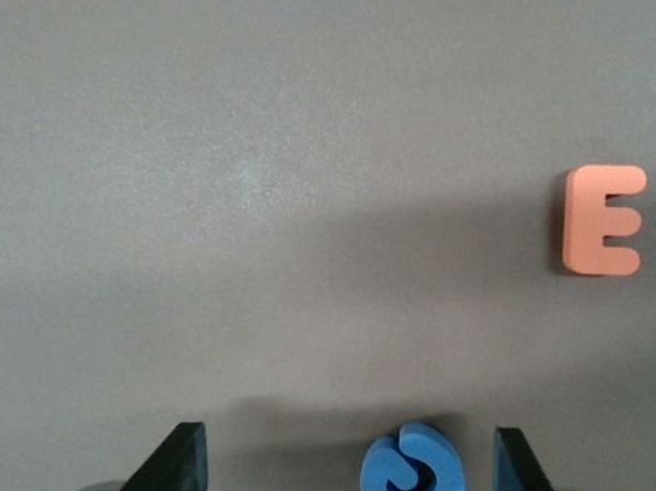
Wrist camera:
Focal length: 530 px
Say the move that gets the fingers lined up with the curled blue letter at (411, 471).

right 19 millimeters; down 5 millimeters

